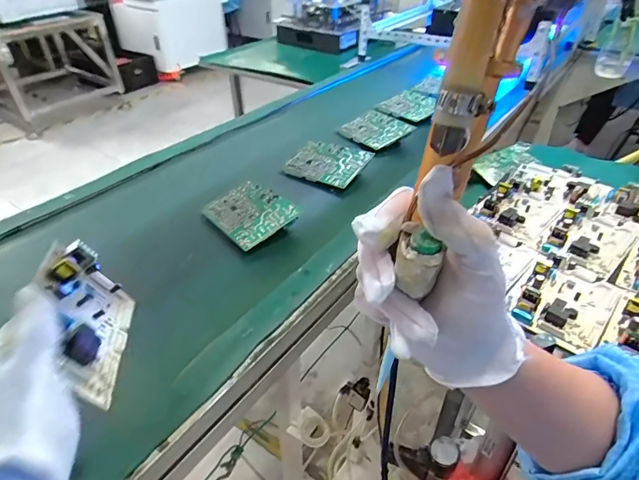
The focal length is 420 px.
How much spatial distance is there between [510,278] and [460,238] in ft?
1.19

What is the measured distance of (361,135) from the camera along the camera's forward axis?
0.82 m

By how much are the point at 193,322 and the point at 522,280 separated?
17.47 inches

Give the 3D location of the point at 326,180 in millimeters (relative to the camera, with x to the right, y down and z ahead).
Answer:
(11, -97, 680)

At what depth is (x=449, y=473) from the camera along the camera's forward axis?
55.9 cm

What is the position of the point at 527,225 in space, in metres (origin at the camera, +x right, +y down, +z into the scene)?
(0.302, -0.021, 0.609)

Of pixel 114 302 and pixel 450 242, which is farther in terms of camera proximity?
pixel 114 302

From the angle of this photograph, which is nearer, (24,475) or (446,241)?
(446,241)

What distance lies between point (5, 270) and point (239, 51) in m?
1.13

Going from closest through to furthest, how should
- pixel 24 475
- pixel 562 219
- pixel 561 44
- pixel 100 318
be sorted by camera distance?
pixel 24 475
pixel 100 318
pixel 562 219
pixel 561 44

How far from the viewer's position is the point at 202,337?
60.7 cm

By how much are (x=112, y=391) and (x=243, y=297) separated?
0.24 metres

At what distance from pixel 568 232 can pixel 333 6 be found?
1.24 metres

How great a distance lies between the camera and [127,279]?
1.950 ft

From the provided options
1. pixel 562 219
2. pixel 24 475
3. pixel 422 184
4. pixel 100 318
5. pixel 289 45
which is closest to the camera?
pixel 422 184

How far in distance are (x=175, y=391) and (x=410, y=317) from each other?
256mm

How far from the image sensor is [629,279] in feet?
1.72

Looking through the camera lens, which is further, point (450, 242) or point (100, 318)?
point (100, 318)

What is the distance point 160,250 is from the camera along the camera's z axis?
0.58 metres

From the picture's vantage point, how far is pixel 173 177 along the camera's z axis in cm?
79.8

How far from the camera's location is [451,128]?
7.16 inches

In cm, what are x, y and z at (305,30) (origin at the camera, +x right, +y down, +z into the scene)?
(-5.3, -76.2, 153.0)

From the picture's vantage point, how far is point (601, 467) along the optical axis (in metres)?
0.27
